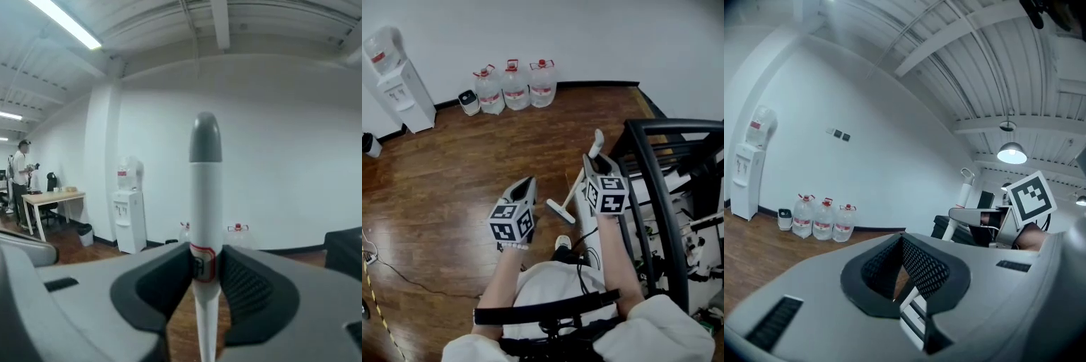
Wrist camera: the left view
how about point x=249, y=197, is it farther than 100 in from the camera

No.

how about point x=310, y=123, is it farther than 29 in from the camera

Yes.

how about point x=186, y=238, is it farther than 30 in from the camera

Yes.

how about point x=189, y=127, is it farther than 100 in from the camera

No.

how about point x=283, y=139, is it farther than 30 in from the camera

Yes.

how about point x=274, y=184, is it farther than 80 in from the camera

No.

